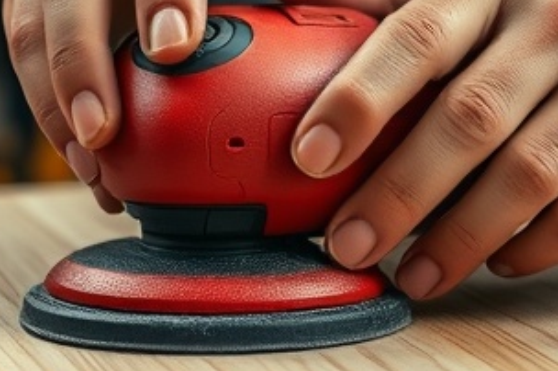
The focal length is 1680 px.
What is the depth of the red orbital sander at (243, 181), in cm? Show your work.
Edges: (19, 309), (412, 309)
True size ≈ 16.3 cm
Size in pixels = 412 − 19 = 393 px
Distance from the camera = focal length × true size / size in pixels = 1680 × 16.3 / 393 = 69.7 cm
